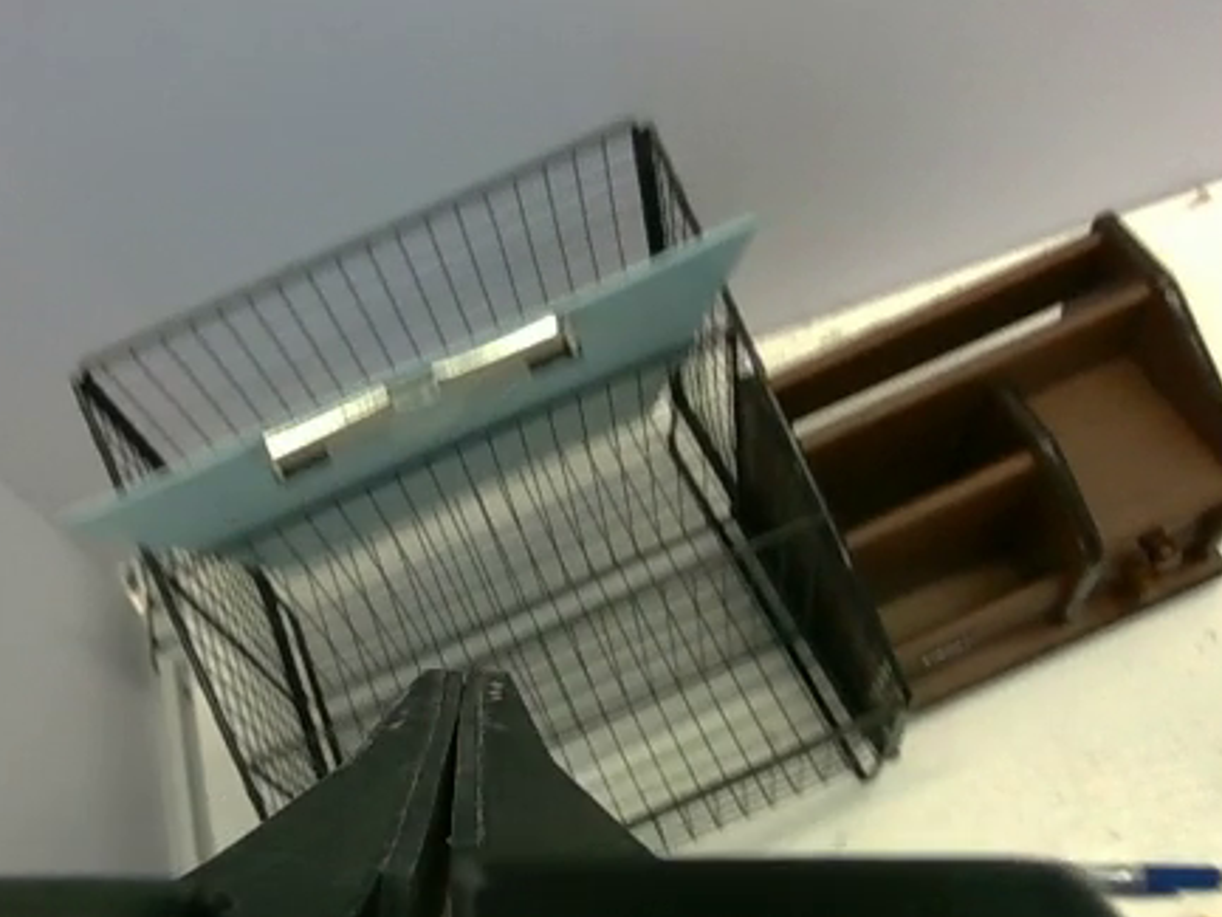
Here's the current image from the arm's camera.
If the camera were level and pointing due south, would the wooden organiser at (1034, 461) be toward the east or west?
West.
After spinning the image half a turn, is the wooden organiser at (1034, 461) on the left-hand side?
Yes.
